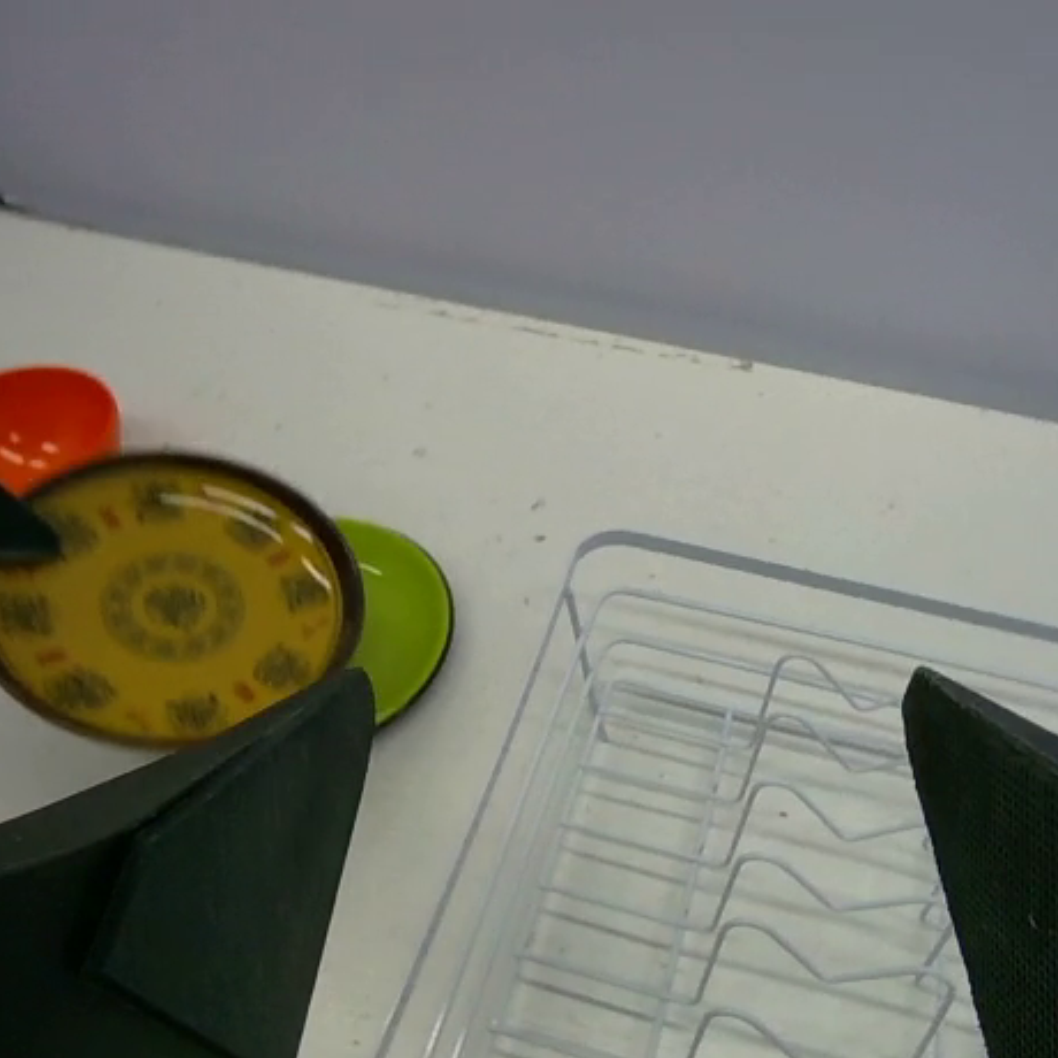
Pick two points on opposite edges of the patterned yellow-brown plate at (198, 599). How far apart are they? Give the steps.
Real span: about 14.1 cm
Opposite edges: (0, 681), (315, 508)
Apparent span = sqrt((315 - 0)^2 + (681 - 508)^2) = 359 px
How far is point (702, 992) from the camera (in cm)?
37.9
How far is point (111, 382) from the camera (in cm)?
60.9
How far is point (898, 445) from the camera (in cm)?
60.5
